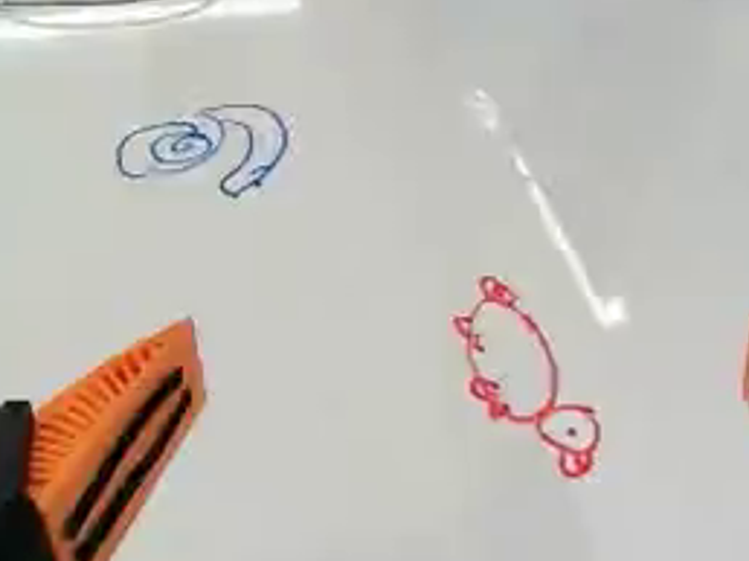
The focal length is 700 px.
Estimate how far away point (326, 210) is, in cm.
33.2
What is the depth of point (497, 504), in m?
0.230
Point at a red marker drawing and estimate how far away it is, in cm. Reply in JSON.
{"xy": [509, 347], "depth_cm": 27.6}
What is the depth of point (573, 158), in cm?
36.3
